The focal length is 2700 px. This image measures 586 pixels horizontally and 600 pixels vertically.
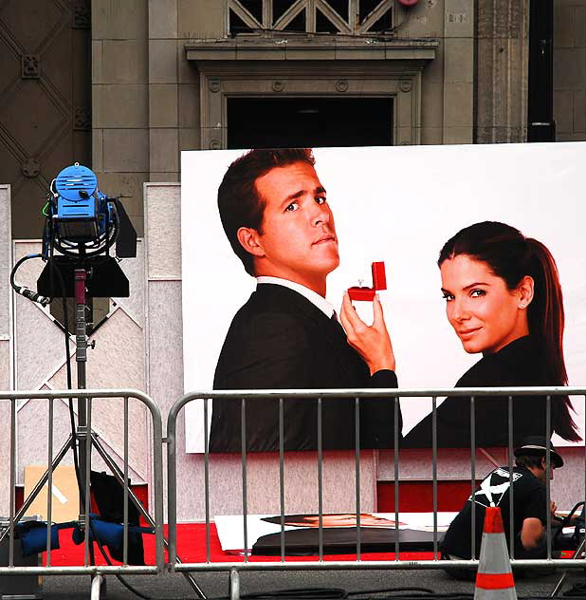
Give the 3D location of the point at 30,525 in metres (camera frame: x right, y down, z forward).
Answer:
(-1.56, 1.34, 16.03)

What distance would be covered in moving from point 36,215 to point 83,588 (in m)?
20.6

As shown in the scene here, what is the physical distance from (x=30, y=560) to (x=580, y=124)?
71.4ft

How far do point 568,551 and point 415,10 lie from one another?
17690mm

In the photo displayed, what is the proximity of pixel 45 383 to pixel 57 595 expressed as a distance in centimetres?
603

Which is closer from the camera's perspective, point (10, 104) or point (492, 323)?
point (492, 323)

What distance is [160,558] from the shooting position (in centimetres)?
1516

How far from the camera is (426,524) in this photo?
19.5 meters

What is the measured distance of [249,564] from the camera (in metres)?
15.3

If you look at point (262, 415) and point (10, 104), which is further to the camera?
point (10, 104)

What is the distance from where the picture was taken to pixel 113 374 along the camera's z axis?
22.6 m

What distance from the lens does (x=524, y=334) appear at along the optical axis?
22234mm

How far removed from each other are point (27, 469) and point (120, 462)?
0.80 meters

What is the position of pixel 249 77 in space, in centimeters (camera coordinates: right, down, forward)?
(-55, -285, 3456)

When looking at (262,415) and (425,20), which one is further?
(425,20)

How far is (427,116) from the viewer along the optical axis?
3456 centimetres

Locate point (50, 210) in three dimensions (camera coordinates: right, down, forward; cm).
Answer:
(-148, -55, 1648)

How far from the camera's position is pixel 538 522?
16.7m

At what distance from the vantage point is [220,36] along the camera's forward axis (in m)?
34.2

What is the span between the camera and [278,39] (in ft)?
113

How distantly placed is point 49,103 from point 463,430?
54.1ft
